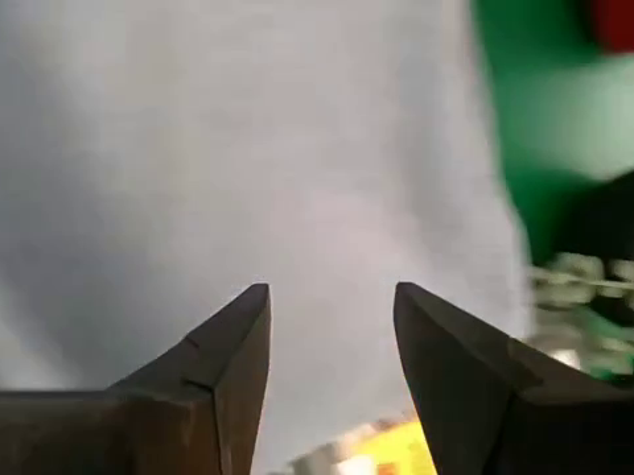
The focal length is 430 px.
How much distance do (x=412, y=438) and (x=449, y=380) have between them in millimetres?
105

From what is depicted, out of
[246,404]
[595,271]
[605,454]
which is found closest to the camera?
[605,454]

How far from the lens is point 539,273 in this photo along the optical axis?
232 mm

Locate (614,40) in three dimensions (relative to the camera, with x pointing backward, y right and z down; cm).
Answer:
(-23.4, 15.7, -10.5)

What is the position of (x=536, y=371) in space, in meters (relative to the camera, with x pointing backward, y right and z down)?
(-0.064, 0.032, 0.020)

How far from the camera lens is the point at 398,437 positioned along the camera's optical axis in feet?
0.560

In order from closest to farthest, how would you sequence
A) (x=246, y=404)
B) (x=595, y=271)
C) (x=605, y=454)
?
(x=605, y=454)
(x=246, y=404)
(x=595, y=271)

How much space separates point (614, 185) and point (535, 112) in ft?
0.187

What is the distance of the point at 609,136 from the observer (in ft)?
0.851

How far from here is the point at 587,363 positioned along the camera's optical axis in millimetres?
215

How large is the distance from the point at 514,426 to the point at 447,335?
0.067 feet

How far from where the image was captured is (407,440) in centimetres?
17.1

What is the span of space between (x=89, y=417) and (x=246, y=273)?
13.1 centimetres

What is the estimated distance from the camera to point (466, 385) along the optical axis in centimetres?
7.6

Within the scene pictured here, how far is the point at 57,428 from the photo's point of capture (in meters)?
0.033

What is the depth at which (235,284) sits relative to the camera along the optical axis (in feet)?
0.530

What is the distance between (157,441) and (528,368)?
0.053 metres

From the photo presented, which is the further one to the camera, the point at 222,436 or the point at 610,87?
the point at 610,87

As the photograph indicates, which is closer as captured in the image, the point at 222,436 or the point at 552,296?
the point at 222,436

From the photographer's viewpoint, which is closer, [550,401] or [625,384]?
[550,401]

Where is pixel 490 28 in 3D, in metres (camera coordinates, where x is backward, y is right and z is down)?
(-0.218, 0.086, -0.105)

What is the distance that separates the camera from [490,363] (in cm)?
6.9

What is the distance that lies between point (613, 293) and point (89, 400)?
24.1 centimetres
